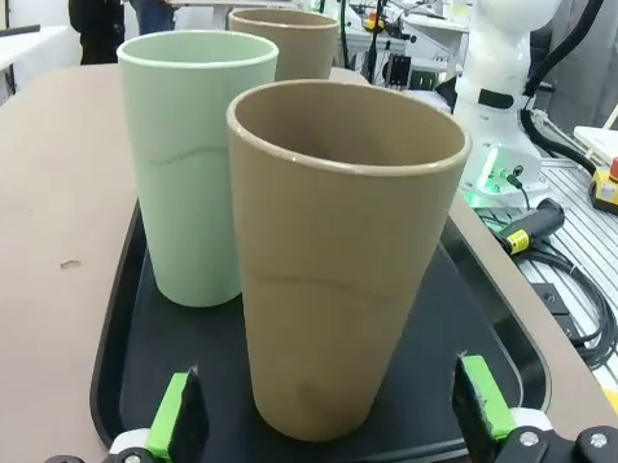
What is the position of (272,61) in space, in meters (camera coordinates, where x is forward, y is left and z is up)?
(0.222, 0.019, 0.084)

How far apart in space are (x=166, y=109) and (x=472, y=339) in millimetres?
226

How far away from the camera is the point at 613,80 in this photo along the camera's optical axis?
2.636 meters

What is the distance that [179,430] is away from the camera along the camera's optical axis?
108mm

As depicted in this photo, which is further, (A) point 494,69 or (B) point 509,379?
(A) point 494,69

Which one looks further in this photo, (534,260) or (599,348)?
(534,260)

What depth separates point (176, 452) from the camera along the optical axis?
10.2 cm

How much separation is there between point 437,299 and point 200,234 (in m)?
0.166

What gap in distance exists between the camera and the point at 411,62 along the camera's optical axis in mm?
2081

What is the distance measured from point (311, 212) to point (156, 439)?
0.074m

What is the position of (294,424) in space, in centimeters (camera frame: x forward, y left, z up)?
(21.0, 0.8, -9.2)

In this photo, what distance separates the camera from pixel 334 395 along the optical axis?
7.49 inches

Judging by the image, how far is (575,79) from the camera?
3003 mm

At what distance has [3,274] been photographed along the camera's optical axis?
29.5 cm

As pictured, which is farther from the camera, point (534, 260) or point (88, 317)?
point (534, 260)

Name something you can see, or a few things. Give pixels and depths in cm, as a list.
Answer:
- mint cup (189, 162): 22.3 cm

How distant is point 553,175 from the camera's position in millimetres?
863

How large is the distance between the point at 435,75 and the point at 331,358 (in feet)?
7.607
